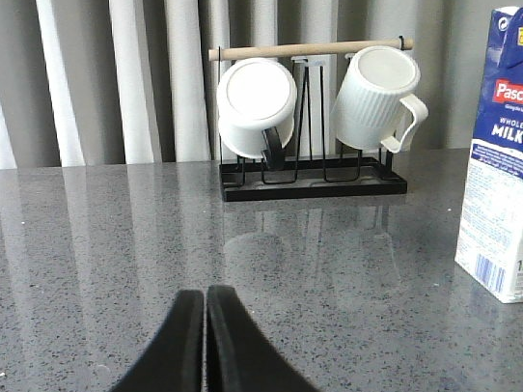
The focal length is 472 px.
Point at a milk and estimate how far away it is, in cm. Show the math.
Location: (496, 154)
Opposite edges: (488, 30), (488, 289)
Apparent span = 289 - 30 = 259 px
Physical span ≈ 19.2 cm
Distance = focal length × physical span / apparent span = 472 × 19.2 / 259 = 35.0 cm
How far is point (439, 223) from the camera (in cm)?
48.1
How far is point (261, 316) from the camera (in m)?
0.340
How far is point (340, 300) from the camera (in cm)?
35.6
